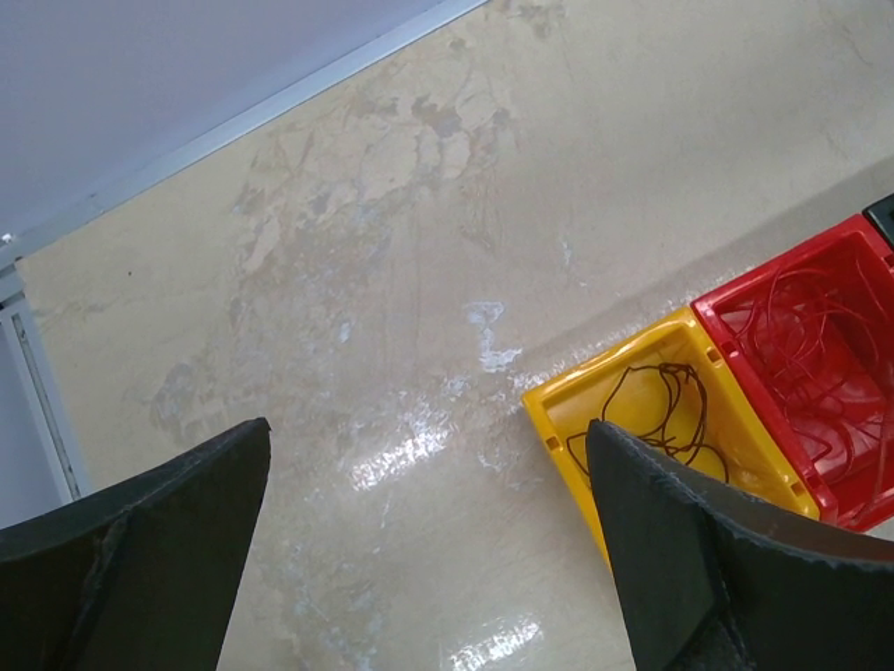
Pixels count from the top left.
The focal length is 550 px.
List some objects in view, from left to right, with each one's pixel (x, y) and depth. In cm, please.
1. yellow plastic bin: [560, 410]; 40.5 cm
2. black cable: [673, 376]; 38.7 cm
3. red plastic bin: [806, 334]; 39.5 cm

